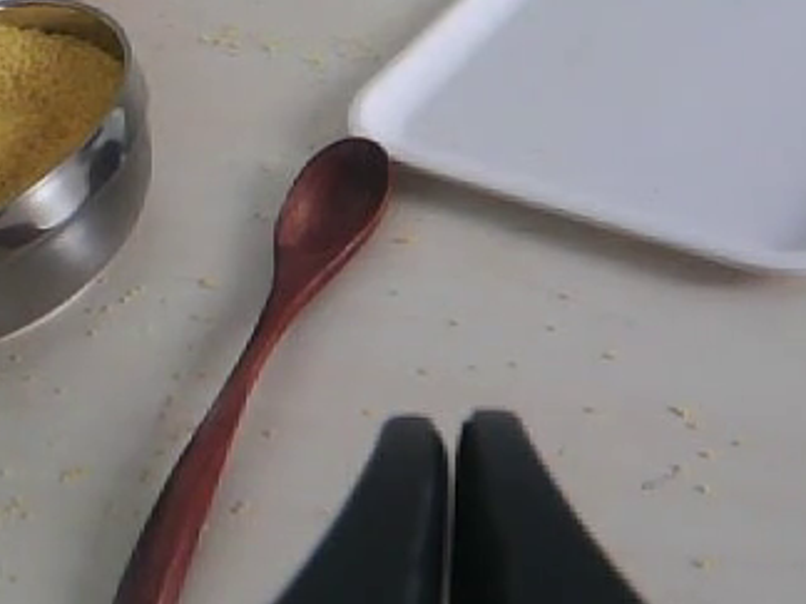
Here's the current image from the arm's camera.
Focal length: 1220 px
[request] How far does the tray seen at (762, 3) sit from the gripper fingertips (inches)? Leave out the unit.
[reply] 14.4
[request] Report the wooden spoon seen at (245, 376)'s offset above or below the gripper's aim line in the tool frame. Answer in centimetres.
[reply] down by 10.5
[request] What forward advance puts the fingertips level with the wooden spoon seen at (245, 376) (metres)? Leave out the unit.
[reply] 0.207
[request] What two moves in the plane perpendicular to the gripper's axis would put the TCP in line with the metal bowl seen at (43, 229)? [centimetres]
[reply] left by 11.8; down by 6.9
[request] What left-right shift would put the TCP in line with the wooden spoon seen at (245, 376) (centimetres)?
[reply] left by 5.8
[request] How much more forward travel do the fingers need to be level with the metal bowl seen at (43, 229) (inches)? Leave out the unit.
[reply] 9.1
